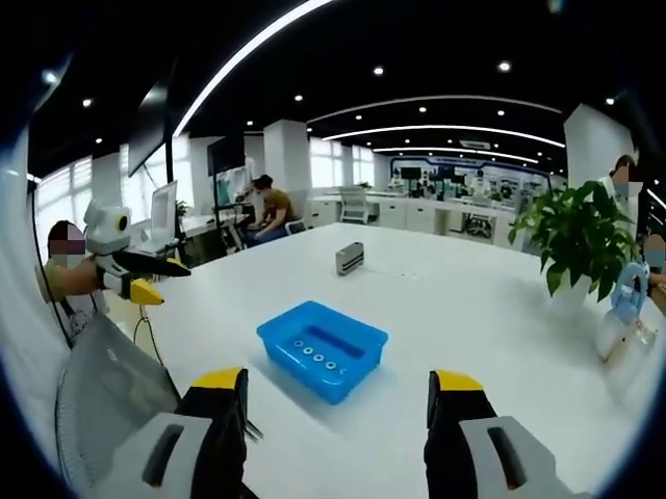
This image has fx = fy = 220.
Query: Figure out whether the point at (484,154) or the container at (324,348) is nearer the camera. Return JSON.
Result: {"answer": "container at (324,348)"}
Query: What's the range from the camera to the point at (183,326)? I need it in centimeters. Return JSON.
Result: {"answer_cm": 38.7}
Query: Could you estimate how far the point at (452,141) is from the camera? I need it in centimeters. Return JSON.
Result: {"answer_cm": 453.1}
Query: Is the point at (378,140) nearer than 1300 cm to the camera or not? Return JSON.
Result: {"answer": true}
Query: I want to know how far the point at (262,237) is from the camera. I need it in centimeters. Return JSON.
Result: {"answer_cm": 212.2}
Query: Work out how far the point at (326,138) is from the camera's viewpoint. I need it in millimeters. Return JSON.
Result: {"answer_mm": 5057}
